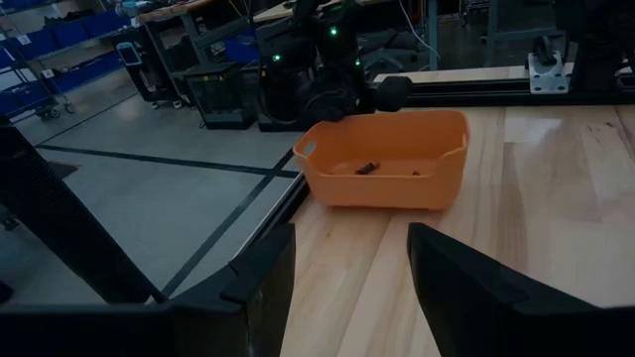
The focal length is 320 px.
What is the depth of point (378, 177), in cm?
36.4
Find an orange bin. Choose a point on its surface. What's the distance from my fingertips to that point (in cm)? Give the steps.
Where the fingertips would meet: at (349, 237), depth ≈ 11.0 cm
Orange bin: at (409, 144), depth ≈ 43.2 cm
Ahead = object depth - fingertip depth = 43.2 - 11.0 = 32.2 cm
Right of the fingertips ≈ 11.0 cm
Down from the fingertips ≈ -6.9 cm
Distance = √(ahead² + right² + down²) = √(32.2² + 11.0² + (-6.9)²) = 34.7 cm
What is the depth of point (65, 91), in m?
4.416
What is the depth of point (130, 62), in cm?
367.9
